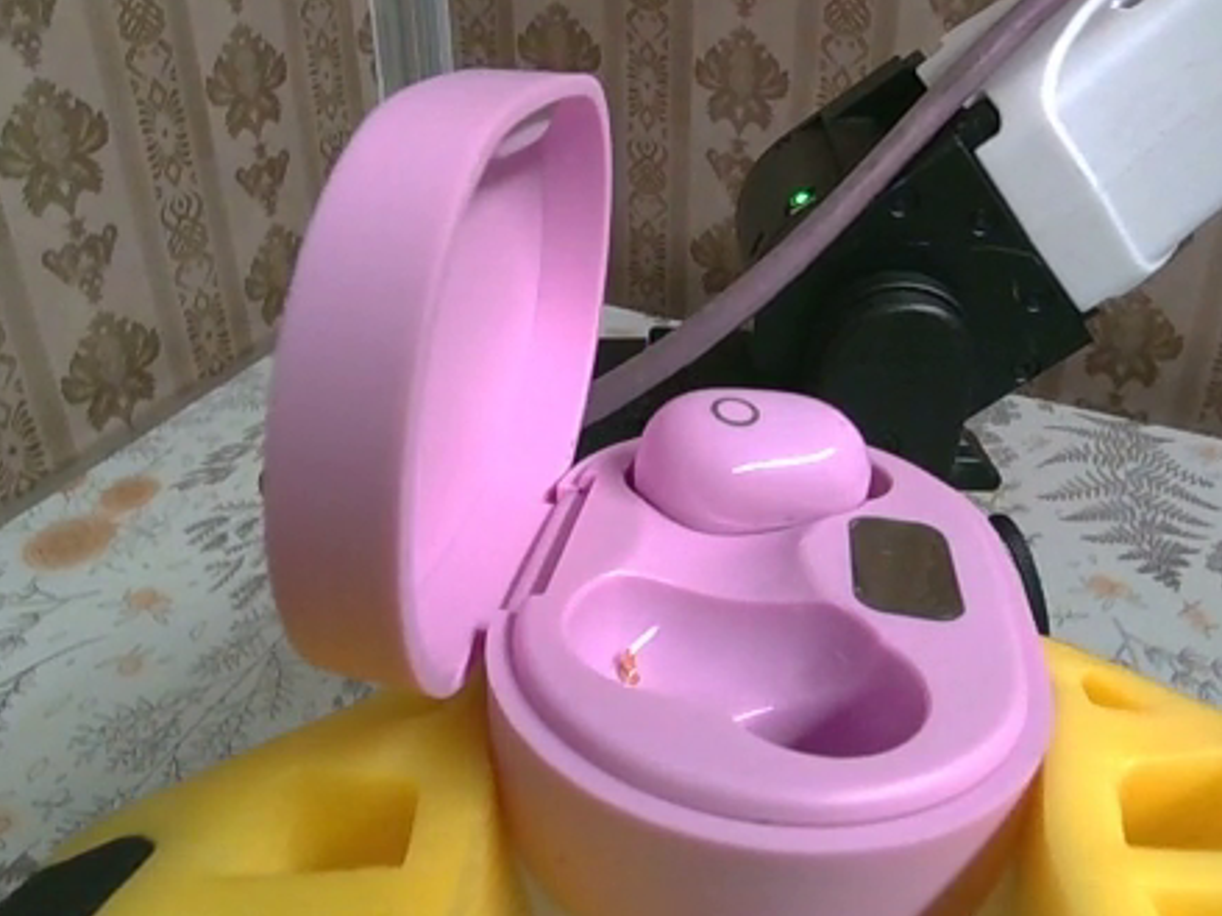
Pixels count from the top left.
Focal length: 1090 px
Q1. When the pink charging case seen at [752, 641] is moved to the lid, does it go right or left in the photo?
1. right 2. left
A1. 2

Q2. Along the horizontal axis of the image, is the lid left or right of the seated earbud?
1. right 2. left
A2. 2

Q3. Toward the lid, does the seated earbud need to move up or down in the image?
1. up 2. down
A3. 1

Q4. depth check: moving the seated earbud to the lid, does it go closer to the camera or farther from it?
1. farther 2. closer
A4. 2

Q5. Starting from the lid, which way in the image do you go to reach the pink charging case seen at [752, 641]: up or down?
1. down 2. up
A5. 1

